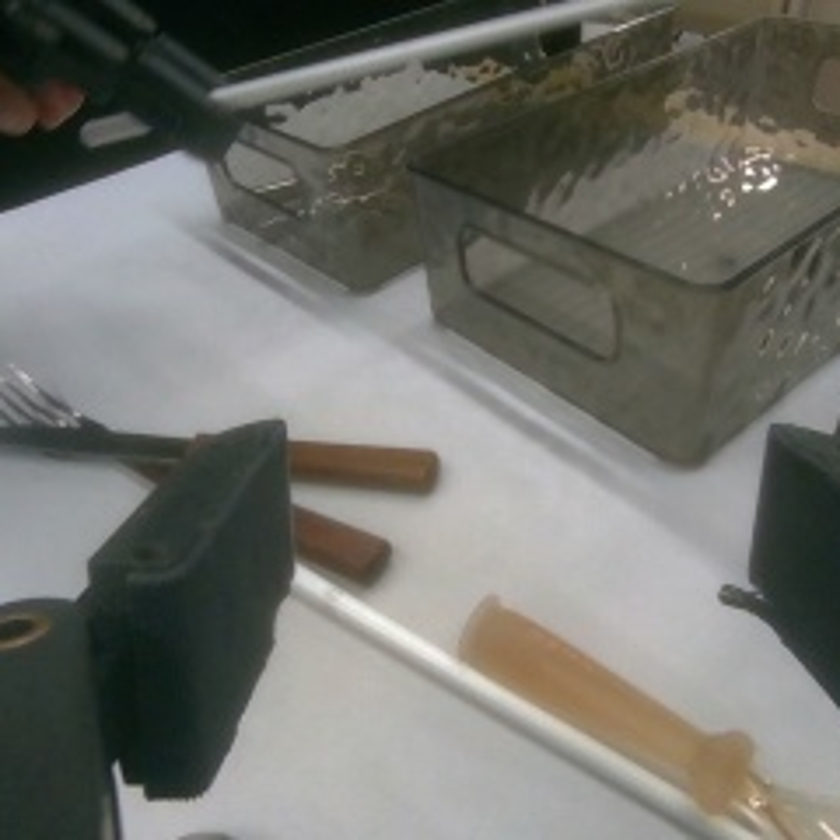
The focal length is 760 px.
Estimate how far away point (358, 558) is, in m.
0.24
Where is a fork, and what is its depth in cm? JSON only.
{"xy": [337, 547], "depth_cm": 24.8}
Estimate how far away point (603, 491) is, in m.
0.27
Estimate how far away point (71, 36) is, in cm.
25.0
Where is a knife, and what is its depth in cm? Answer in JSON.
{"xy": [386, 467], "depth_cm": 27.5}
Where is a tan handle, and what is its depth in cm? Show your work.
Location: (512, 649)
Opposite edges: (463, 631), (755, 789)
Span in the image = sqrt((755 - 463)^2 + (789 - 631)^2) = 332 px
True span ≈ 8.3 cm
Depth = focal length * true span / span in the image = 760 * 8.3 / 332 = 19.0 cm
